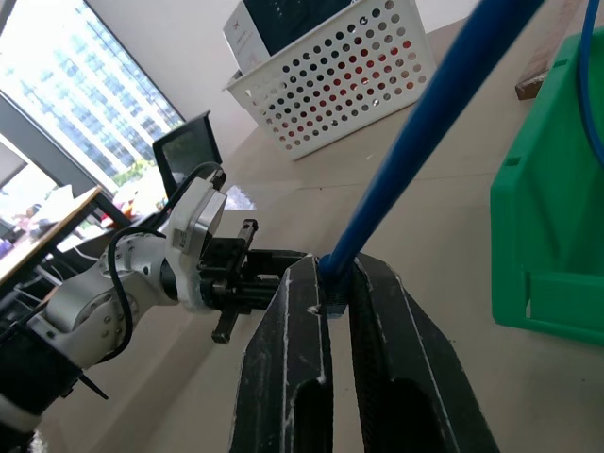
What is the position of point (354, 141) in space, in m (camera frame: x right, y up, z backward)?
(0.078, 0.117, -0.507)

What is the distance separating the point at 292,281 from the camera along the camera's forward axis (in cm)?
8.0

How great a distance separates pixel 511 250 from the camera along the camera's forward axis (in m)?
0.155

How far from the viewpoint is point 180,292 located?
0.284m

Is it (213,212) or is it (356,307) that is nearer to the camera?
(356,307)

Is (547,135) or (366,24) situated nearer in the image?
(547,135)

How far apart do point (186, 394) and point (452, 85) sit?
0.329 meters

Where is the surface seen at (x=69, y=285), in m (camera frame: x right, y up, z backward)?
(-0.176, -0.045, -0.285)

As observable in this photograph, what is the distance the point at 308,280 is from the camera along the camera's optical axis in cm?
8.0

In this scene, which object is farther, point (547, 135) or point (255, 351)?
point (547, 135)

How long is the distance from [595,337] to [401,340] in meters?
0.130

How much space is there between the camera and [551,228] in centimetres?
17.8

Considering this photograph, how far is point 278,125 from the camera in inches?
20.94

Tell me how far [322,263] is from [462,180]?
0.870 ft

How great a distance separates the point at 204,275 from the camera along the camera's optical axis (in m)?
0.285

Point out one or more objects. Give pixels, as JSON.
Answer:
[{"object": "cable", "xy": [425, 122]}]

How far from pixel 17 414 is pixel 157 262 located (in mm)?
135

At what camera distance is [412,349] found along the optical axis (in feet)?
0.206
